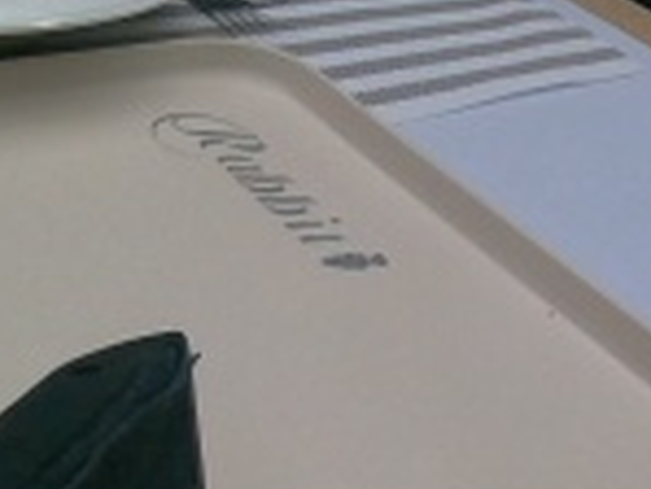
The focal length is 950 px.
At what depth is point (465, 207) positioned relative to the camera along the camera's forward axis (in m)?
0.315

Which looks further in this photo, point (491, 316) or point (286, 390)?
point (491, 316)

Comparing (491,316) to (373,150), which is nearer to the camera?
(491,316)

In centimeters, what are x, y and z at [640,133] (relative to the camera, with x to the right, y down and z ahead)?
(13.7, -4.9, 40.1)

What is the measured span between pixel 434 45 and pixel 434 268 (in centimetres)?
17.7

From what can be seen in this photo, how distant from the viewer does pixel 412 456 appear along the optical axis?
232mm

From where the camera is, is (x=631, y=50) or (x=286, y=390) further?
(x=631, y=50)

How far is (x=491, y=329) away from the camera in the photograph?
275mm

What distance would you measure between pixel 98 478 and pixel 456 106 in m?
0.337

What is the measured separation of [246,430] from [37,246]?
86 mm

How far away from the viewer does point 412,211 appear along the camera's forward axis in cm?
32.1

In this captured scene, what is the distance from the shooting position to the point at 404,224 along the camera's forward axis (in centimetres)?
31.4

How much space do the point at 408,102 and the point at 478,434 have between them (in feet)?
0.609

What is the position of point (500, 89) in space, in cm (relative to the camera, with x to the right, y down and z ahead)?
(7.8, -6.8, 41.7)

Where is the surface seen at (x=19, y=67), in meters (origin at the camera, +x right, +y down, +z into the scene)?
(-0.096, -0.057, 0.341)

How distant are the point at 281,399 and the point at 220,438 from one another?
0.020 metres

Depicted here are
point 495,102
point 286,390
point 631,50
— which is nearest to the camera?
point 286,390

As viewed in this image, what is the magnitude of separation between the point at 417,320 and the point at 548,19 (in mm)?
274

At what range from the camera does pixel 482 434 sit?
0.241m

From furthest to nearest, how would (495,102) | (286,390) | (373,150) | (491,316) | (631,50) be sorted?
(631,50)
(495,102)
(373,150)
(491,316)
(286,390)

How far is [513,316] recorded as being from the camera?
0.922ft

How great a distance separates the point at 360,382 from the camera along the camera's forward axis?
9.91 inches

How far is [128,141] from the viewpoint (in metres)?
0.331
